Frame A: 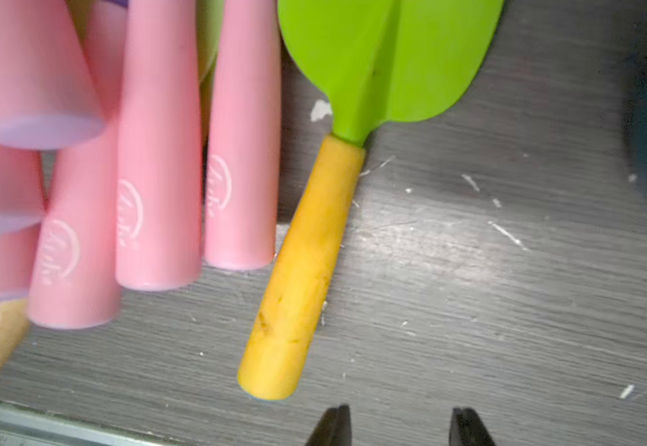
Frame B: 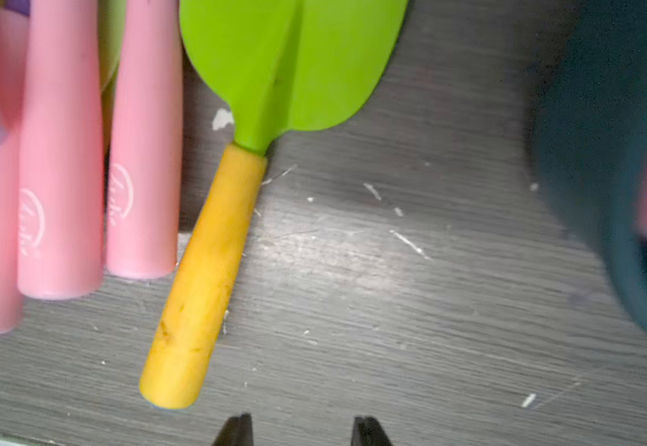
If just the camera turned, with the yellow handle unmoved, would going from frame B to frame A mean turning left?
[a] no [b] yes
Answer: b
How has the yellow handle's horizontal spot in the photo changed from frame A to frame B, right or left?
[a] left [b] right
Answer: a
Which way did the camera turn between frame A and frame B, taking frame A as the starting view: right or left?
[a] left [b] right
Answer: b
